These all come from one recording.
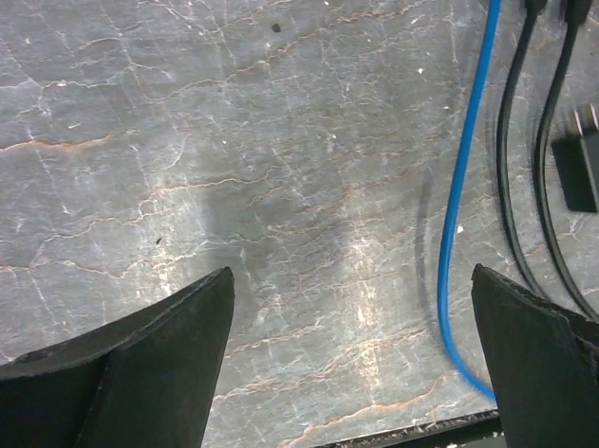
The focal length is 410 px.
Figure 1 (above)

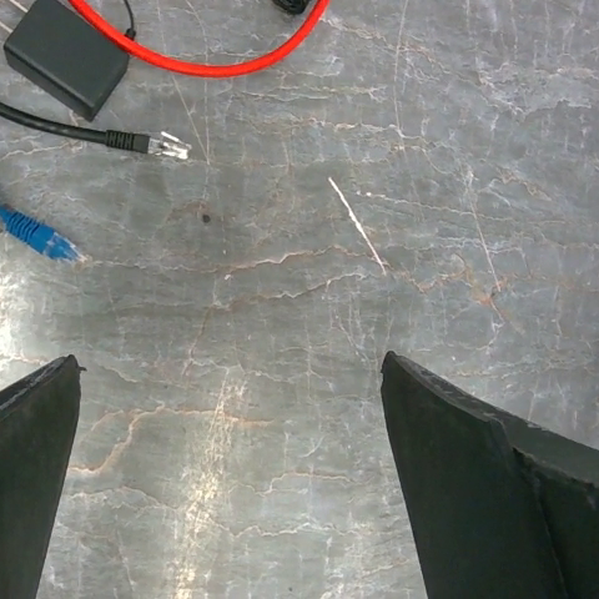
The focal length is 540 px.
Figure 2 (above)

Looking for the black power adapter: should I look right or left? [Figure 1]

right

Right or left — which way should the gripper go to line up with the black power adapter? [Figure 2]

left

